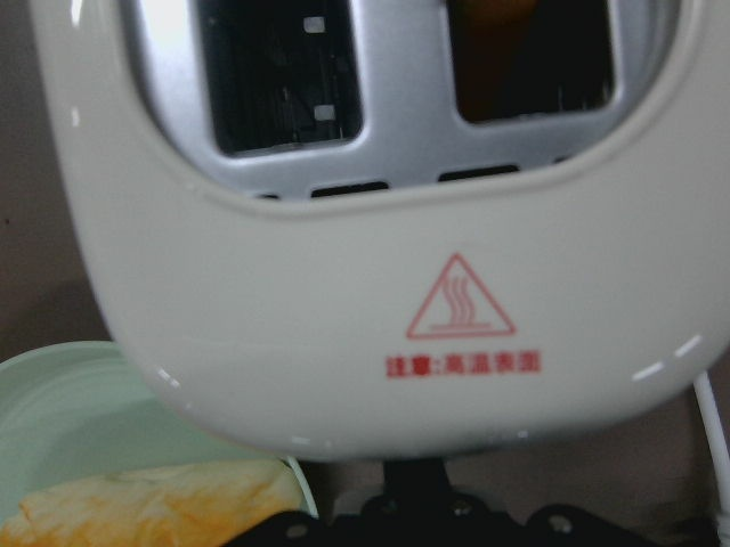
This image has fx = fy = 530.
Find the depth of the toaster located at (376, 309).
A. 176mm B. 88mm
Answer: B. 88mm
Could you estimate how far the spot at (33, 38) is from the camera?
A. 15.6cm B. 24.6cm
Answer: B. 24.6cm
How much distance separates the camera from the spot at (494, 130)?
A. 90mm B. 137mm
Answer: A. 90mm
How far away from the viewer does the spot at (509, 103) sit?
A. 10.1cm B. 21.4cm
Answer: A. 10.1cm
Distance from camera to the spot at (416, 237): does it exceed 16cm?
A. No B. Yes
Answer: A. No
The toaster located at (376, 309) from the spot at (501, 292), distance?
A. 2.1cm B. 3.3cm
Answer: A. 2.1cm
